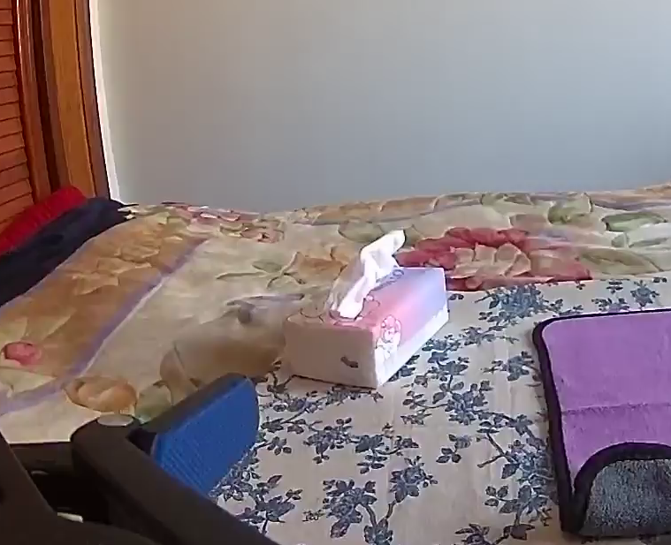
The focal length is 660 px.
Where along the depth axis is the floral bedspread at (645, 225), counting from the camera? Answer in metres.

0.907 m or so.

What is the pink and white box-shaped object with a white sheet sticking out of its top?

It is a pack of tissues.

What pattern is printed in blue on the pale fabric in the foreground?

It has a pattern of blue flowers and leaves.

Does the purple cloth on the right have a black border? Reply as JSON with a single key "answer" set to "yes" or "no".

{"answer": "yes"}

What depth does the camera see point (384, 98) at? Answer in metres.

It's roughly 1.788 m from the lens.

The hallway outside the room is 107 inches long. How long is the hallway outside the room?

107 inches

